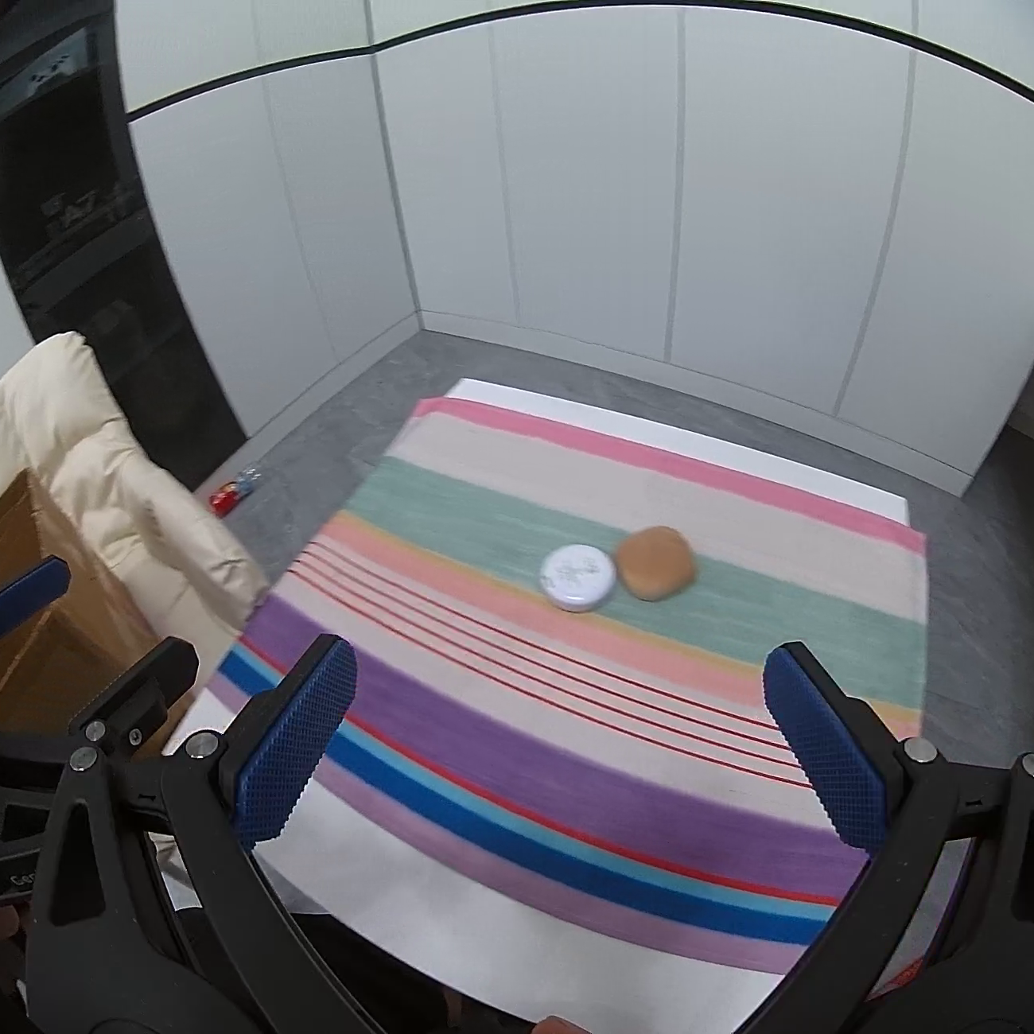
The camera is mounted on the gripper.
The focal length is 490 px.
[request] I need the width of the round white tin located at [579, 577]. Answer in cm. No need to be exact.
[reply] Approximately 6 centimetres
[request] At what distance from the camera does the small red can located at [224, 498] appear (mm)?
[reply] Approximately 1082 millimetres
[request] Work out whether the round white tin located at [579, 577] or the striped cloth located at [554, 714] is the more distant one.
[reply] The round white tin
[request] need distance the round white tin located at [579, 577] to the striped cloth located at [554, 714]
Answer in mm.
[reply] Approximately 110 millimetres
